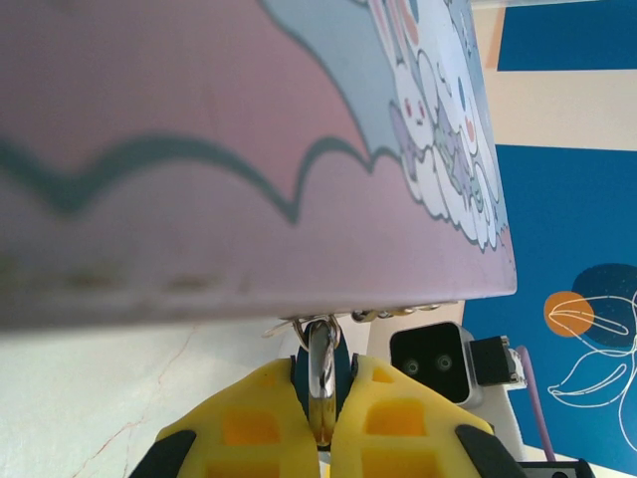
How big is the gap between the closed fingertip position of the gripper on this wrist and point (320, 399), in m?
0.02

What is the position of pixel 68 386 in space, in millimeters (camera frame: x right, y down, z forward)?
(-83, 49, 128)

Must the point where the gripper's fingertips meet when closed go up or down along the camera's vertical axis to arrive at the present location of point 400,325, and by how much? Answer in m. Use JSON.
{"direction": "down", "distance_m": 0.100}

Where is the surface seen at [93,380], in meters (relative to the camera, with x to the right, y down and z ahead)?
(-0.080, 0.051, 0.136)

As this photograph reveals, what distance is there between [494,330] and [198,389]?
48.0 centimetres

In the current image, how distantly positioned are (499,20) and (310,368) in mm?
675

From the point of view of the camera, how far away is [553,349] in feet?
1.74

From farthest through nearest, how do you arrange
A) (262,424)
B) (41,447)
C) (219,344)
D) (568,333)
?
(568,333) → (219,344) → (41,447) → (262,424)

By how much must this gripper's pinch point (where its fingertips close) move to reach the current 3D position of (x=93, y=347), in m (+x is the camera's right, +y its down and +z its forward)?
(-0.080, 0.004, 0.041)

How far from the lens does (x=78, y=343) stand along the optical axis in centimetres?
12.9

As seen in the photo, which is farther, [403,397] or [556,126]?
[556,126]

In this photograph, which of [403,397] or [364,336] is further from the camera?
[364,336]

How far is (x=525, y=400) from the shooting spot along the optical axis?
0.54 metres

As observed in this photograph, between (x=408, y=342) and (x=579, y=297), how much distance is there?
0.43 m

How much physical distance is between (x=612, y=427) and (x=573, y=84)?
463 mm

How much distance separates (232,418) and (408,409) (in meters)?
0.03

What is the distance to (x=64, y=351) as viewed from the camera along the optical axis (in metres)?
0.12

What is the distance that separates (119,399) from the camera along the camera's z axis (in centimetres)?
14.9

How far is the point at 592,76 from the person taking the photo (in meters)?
0.54

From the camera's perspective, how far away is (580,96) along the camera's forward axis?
0.54m

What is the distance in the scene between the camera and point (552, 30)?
1.832 feet

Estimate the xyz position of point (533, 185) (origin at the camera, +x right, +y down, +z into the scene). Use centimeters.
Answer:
(30.5, -7.3, 55.2)

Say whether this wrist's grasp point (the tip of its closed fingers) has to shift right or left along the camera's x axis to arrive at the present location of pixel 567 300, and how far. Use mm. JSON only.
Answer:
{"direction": "right", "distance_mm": 336}

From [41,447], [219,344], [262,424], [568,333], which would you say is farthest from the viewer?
[568,333]

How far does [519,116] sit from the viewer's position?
1.854 feet

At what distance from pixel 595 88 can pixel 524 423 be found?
0.47m
